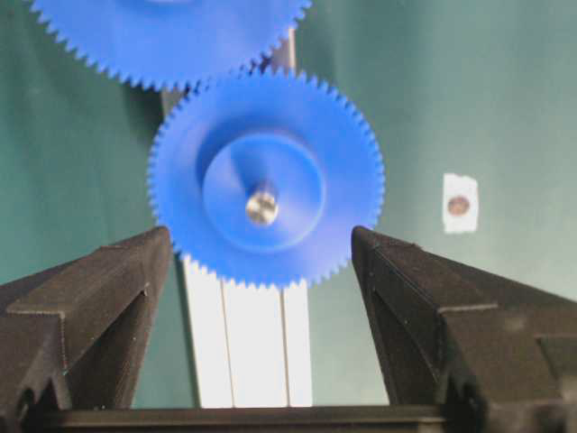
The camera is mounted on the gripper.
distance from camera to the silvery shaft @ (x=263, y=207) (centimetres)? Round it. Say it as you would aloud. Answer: twenty-two centimetres
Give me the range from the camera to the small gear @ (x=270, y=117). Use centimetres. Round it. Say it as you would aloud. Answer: twenty-four centimetres
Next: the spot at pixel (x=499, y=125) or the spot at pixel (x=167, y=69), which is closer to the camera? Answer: the spot at pixel (x=167, y=69)
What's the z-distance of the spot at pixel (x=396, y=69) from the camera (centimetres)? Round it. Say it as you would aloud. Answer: twenty-eight centimetres
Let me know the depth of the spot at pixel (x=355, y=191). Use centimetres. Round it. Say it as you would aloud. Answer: twenty-five centimetres
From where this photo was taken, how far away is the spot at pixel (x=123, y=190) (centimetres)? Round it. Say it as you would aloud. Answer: thirty-one centimetres
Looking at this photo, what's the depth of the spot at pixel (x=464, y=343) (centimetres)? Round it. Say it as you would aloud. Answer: nine centimetres
